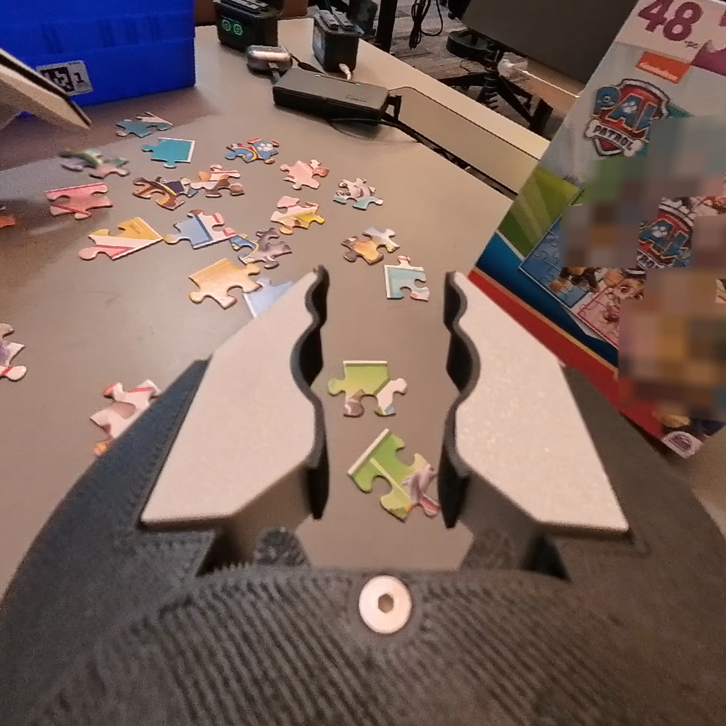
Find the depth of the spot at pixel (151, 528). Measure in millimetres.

The estimated depth of the spot at pixel (151, 528) from the camera is 67 millimetres.

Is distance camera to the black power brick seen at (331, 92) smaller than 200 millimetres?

Nope.

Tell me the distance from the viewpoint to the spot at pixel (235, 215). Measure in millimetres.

The camera sees the spot at pixel (235, 215) at a depth of 353 millimetres.

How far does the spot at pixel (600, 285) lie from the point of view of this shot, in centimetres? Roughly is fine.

The spot at pixel (600, 285) lies at roughly 26 centimetres from the camera.

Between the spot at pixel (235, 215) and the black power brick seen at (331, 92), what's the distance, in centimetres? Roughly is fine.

Going straight from the spot at pixel (235, 215) to the black power brick seen at (331, 92) covers 23 centimetres.

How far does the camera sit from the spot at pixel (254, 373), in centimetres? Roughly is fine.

The distance between the lens and the spot at pixel (254, 373) is 9 centimetres.

